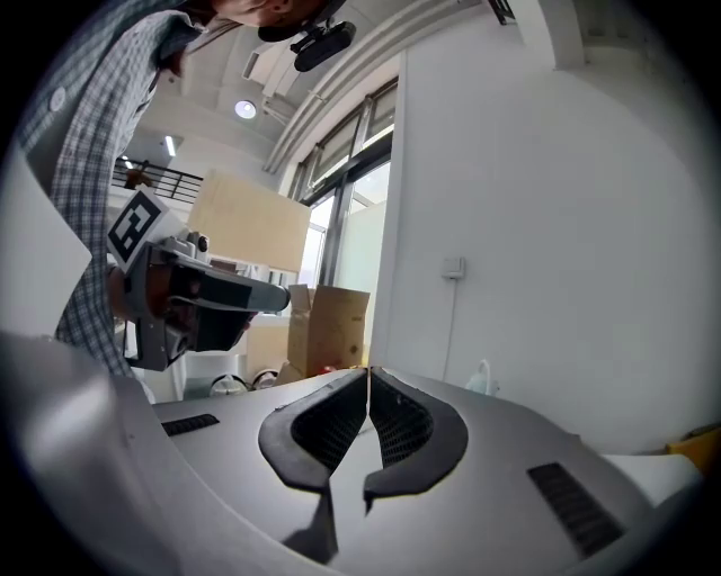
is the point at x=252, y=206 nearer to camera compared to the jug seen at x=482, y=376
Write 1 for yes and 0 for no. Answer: 0
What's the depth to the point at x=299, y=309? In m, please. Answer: about 0.790 m
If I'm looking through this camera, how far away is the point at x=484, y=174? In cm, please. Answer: about 54.0 cm
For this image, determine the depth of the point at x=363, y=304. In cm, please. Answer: about 93.4 cm
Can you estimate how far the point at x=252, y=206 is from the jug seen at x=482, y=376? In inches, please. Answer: about 66.3 in
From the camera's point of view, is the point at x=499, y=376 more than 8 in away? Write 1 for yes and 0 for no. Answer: 1
